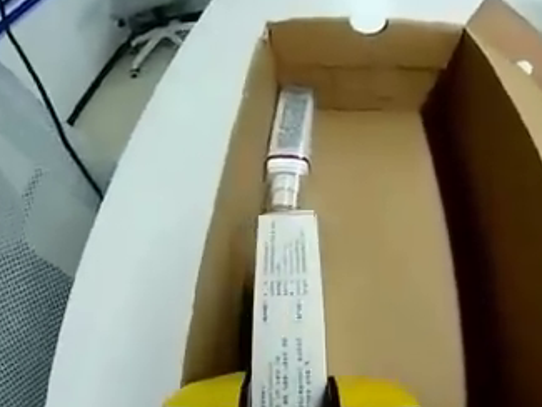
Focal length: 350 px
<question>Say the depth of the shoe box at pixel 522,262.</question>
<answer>The depth is 143 millimeters.</answer>
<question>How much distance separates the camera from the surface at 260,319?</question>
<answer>About 126 millimeters from the camera.</answer>
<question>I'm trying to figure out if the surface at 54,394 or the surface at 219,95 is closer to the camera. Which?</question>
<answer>I'd say the surface at 54,394.</answer>
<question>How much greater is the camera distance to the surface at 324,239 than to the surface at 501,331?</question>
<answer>About 72 millimeters further away.</answer>
